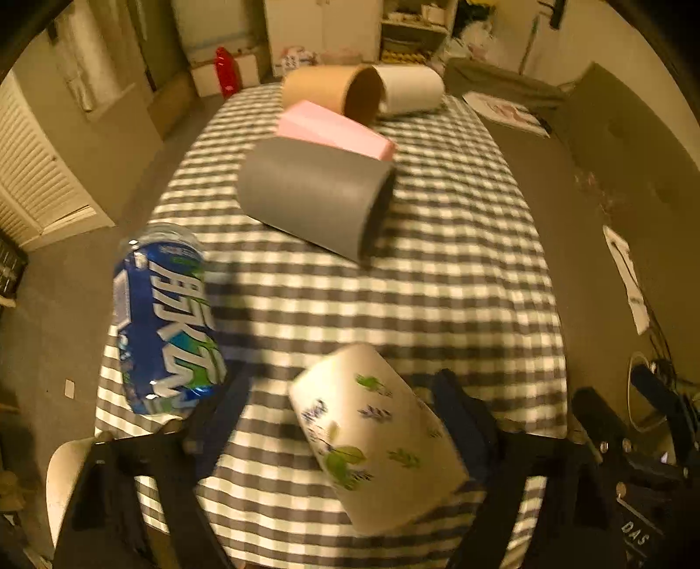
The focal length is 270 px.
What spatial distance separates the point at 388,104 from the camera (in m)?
0.244

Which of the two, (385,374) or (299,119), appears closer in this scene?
(385,374)

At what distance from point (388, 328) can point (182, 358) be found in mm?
125

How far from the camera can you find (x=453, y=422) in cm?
8.5

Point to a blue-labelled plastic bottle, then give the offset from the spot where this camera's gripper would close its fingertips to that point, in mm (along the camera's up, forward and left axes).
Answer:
[164,324], offset (23, -21, 84)

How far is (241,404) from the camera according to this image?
0.310 ft

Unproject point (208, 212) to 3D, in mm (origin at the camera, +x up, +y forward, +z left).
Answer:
(79, 216, 120)

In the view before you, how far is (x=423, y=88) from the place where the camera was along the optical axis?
24.0 centimetres

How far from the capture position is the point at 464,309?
179mm

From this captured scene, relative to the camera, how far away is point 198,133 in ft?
3.628

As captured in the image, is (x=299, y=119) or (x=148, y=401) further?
(x=299, y=119)

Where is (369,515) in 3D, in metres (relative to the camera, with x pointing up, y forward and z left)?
(-0.089, 0.084, -0.013)

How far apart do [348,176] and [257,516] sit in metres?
0.215

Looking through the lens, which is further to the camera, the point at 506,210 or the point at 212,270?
the point at 506,210

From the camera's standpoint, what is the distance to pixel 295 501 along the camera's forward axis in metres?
0.130

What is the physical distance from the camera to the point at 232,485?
0.132 m

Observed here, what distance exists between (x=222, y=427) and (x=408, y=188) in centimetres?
23.0

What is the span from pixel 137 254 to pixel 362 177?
13.6 centimetres
